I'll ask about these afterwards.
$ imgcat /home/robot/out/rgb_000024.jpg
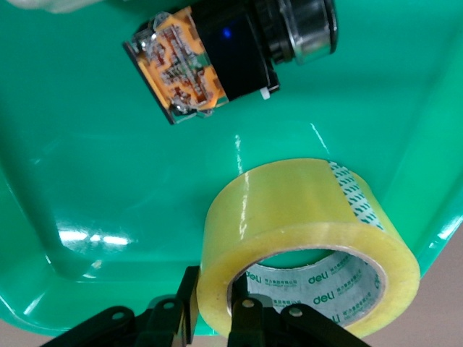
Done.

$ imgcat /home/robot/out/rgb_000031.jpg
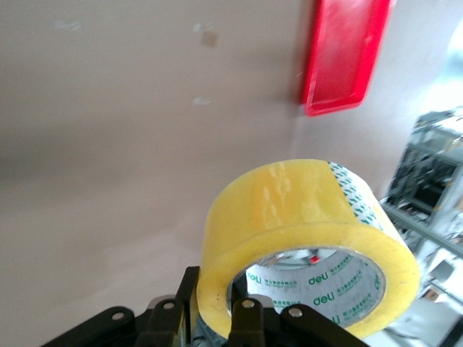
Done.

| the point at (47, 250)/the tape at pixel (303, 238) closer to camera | tape at pixel (303, 238) |
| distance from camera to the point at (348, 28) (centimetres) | 69.8 |
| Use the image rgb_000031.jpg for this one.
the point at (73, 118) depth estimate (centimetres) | 43.8 |
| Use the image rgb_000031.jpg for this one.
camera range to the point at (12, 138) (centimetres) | 40.4 |
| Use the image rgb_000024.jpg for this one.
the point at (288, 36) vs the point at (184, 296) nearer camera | point at (288, 36) |
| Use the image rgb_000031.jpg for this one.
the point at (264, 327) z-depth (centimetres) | 10.5 |
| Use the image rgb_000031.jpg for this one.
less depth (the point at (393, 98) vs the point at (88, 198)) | point at (88, 198) |
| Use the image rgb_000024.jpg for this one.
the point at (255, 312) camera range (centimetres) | 11.2 |
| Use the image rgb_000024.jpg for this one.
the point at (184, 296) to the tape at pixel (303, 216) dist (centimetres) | 6.5 |
